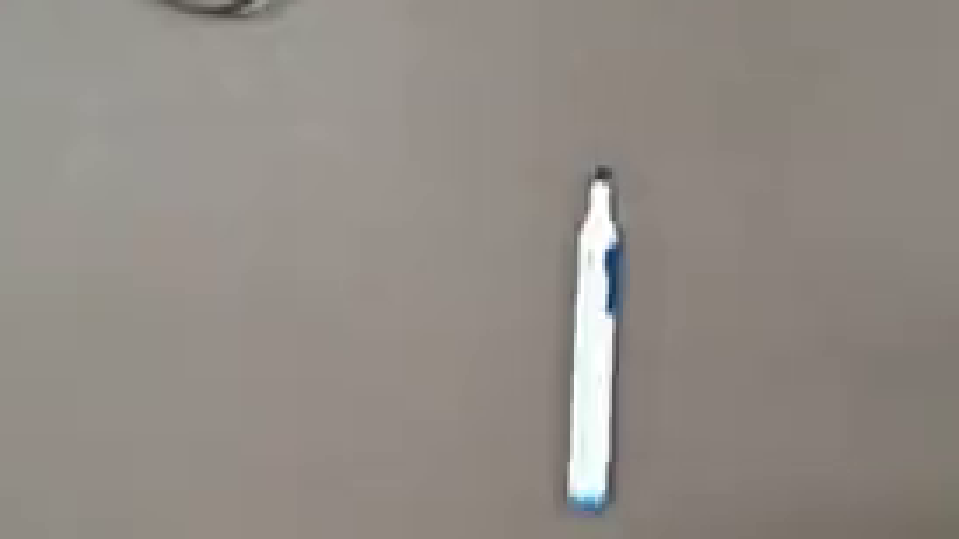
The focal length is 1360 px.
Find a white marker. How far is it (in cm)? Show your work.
Pixel: (600, 236)
Edge pixels: (587, 508), (603, 173)
Span in pixels = sqrt((603 - 587)^2 + (508 - 173)^2) = 335 px
Physical span: about 13.4 cm
Distance = focal length * physical span / span in pixels = 1360 * 13.4 / 335 = 54.4 cm
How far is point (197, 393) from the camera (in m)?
0.56
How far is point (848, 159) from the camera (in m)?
0.54
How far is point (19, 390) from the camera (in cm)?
57.0
